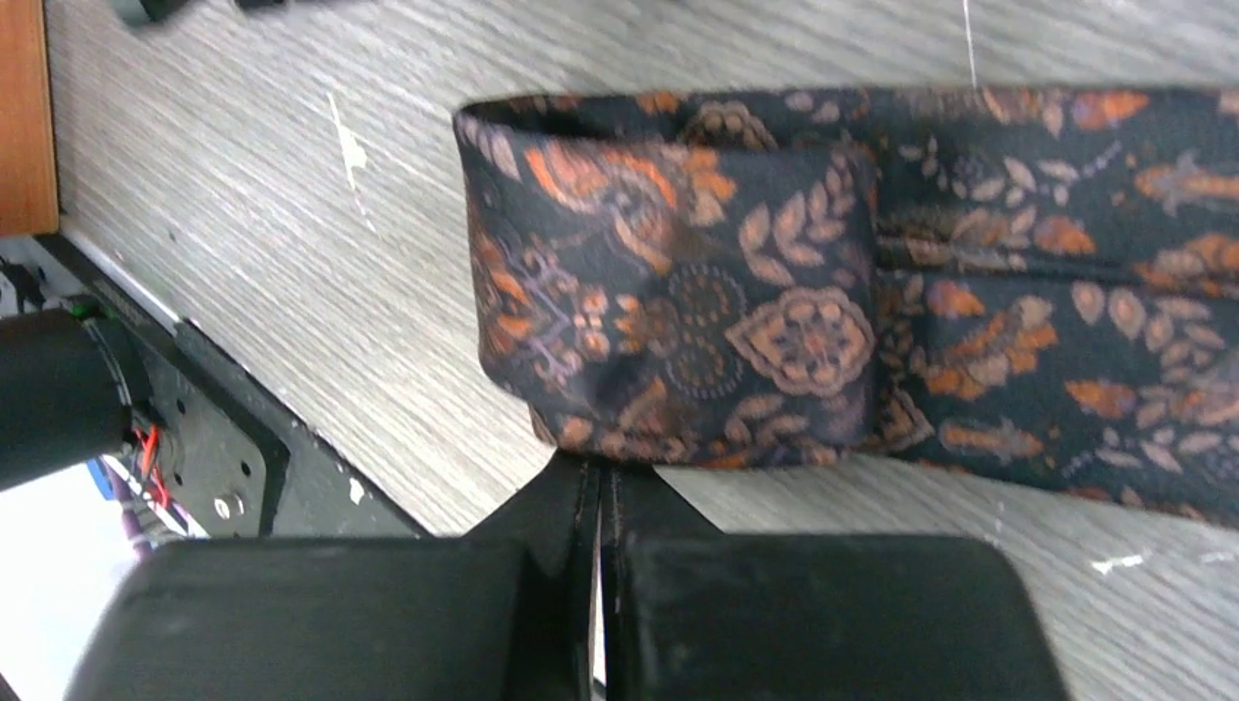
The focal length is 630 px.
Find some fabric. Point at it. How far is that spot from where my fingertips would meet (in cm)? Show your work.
Where the fingertips would meet: at (598, 435), depth ≈ 14.9 cm
Fabric: at (802, 276), depth ≈ 8.5 cm
Forward = object depth - fingertip depth = 8.5 - 14.9 = -6.4 cm
Right of the fingertips ≈ 2.9 cm
Down from the fingertips ≈ -2.9 cm
Distance = sqrt(forward^2 + right^2 + down^2) = sqrt((-6.4)^2 + 2.9^2 + (-2.9)^2) = 7.6 cm
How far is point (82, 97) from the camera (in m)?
0.23
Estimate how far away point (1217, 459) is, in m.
0.09
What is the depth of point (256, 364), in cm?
22.3
